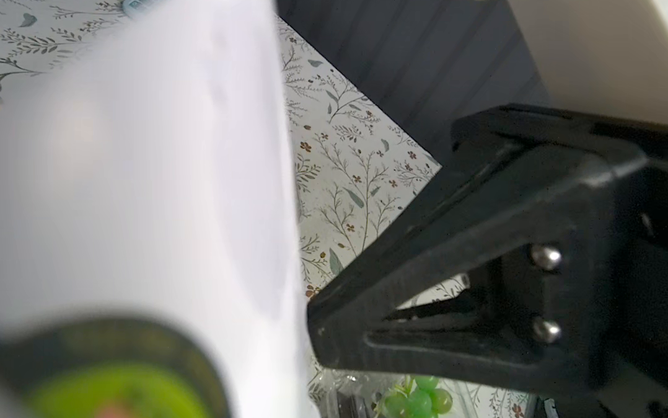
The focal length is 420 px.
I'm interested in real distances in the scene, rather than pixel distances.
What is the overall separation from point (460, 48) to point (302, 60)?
0.247m

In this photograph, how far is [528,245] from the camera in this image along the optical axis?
10.5 centimetres

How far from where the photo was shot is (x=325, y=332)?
0.105 m

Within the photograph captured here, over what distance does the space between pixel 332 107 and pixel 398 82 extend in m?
0.161

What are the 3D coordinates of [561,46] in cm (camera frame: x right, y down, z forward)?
(5.9, -3.9, 11.5)

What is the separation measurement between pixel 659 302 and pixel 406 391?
265mm

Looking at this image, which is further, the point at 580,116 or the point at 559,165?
the point at 580,116

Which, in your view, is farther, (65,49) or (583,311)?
(65,49)

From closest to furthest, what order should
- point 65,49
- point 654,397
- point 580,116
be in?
point 654,397, point 580,116, point 65,49

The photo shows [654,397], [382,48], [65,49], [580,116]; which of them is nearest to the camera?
[654,397]

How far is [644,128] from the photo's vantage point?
10.6 cm

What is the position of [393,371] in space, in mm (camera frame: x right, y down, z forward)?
(16, 41, 112)

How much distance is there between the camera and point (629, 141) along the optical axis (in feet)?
0.361

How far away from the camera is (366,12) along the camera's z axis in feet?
2.389

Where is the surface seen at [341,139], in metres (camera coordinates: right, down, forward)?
(0.008, -0.091, 0.604)

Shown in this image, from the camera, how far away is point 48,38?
0.446 meters

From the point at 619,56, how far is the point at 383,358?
8.8 centimetres

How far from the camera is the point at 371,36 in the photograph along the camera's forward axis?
0.738 m

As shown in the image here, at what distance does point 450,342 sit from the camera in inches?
4.57

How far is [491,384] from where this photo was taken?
0.116 m

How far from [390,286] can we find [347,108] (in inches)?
22.90

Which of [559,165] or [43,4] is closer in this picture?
[559,165]

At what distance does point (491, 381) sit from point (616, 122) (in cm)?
7.2
